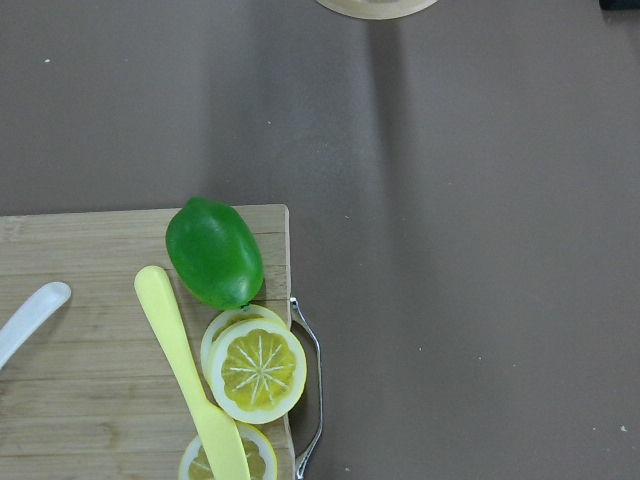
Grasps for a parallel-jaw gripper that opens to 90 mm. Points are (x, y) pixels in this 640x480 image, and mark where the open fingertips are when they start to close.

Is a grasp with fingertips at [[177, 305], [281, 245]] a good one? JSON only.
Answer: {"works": true}

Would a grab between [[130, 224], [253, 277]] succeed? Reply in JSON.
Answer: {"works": false, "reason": "finger_hits_object"}

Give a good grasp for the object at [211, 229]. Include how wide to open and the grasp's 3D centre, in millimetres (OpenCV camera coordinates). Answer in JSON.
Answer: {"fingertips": [[168, 280], [271, 231]], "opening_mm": 70, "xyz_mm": [-63, 11, 288]}

